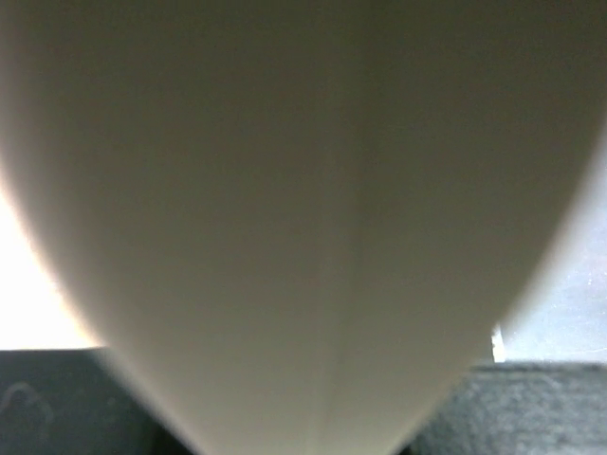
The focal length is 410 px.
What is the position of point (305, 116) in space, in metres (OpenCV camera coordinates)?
(0.000, -0.019, 0.069)

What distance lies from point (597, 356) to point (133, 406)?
49.4 cm

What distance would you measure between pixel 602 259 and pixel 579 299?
0.061 m

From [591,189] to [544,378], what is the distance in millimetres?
543

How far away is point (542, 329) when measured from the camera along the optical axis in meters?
0.406

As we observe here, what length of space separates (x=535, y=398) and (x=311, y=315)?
34 millimetres

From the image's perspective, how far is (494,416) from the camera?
3.2cm

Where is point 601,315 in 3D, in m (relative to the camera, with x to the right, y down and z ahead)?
(0.305, 0.090, 0.429)

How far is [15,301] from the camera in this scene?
292 millimetres

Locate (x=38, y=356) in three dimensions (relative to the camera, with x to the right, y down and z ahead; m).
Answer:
(-0.023, 0.011, 0.033)

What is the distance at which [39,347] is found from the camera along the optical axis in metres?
0.288

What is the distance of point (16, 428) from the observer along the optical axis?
3.0cm

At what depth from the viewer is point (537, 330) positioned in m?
0.403

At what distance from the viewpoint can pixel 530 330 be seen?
1.317ft

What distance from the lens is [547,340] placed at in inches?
15.87

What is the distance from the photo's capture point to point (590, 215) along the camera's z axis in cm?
46.6
